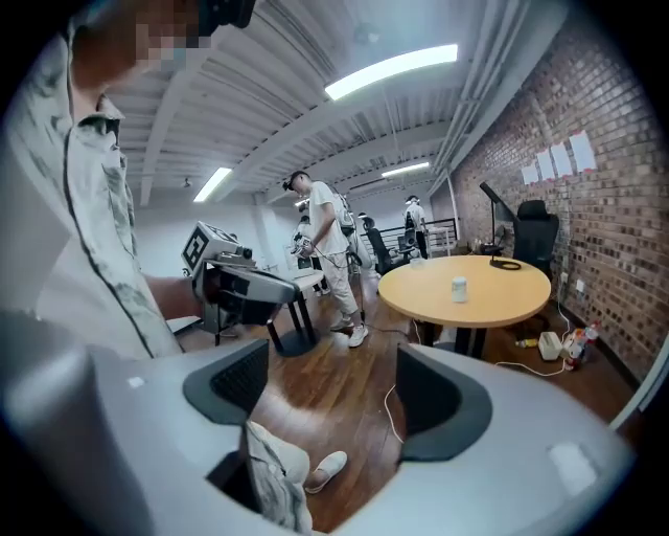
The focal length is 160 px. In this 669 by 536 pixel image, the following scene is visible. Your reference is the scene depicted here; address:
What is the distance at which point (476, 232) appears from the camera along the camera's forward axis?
9.064 ft

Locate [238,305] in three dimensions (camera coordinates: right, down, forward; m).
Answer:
(-0.125, 0.051, 0.185)

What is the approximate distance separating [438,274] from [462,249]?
3610mm

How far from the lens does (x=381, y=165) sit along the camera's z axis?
395.9 centimetres

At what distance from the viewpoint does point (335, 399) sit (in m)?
0.959

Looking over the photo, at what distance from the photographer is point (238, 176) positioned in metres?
2.376

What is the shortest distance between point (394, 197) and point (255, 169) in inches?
166.74

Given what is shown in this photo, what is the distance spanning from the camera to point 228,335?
2194 mm

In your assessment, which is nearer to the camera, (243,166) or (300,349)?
(300,349)

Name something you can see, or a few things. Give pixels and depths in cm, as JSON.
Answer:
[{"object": "cup", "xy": [459, 290], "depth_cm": 50.7}]

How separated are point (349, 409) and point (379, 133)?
3963 mm

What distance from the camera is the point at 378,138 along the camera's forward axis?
8.371 ft

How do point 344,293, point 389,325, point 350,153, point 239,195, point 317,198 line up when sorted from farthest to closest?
point 239,195 → point 350,153 → point 389,325 → point 344,293 → point 317,198

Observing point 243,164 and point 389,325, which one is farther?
point 243,164

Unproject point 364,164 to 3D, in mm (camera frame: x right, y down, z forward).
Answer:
(792, -2716, 3760)

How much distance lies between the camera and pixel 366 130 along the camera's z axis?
2.331m

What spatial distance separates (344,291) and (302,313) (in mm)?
511

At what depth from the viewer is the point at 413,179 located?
4586 mm
